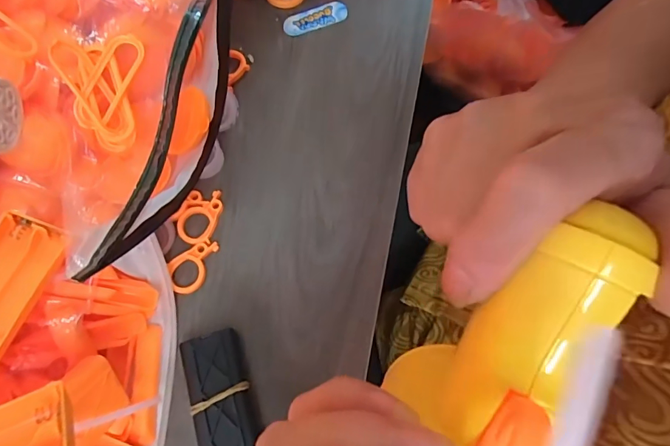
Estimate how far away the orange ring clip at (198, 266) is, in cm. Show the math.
Edge pixels: (193, 245), (193, 293)
Physical span ≈ 3.0 cm
Span in the image = 293 - 245 = 48 px
Focal length ≈ 430 px
Depth = focal length · physical span / span in the image = 430 · 3.0 / 48 = 26.9 cm
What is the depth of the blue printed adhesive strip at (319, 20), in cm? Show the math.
Edge pixels: (283, 30), (347, 8)
Physical span ≈ 5.2 cm
Span in the image = √((347 - 283)² + (30 - 8)²) = 68 px
Depth = focal length · physical span / span in the image = 430 · 5.2 / 68 = 32.9 cm
